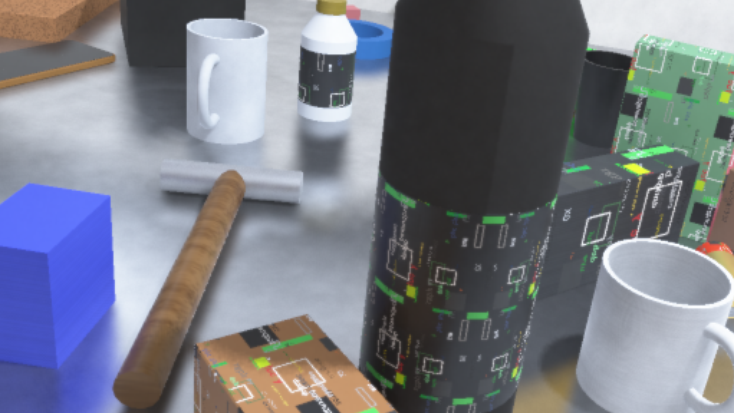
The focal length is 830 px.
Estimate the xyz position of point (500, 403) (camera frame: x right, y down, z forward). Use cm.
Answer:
(6.9, 10.2, 42.4)

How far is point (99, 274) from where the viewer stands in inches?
20.72

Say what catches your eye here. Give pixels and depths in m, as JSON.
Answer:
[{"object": "bottle", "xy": [326, 63], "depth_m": 0.847}, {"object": "box", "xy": [687, 114], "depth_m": 0.665}]

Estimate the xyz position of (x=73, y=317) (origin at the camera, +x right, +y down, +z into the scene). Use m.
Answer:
(-0.167, 0.064, 0.501)

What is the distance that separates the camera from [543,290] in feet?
1.94

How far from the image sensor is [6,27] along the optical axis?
101.6 cm

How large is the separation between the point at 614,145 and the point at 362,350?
1.202 feet

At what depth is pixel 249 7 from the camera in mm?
1266

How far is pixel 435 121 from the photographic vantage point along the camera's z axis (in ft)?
1.15

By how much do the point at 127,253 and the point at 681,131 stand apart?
0.45m

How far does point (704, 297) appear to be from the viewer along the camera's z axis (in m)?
0.50

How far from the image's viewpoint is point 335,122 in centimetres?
87.6

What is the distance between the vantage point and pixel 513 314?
0.40 meters
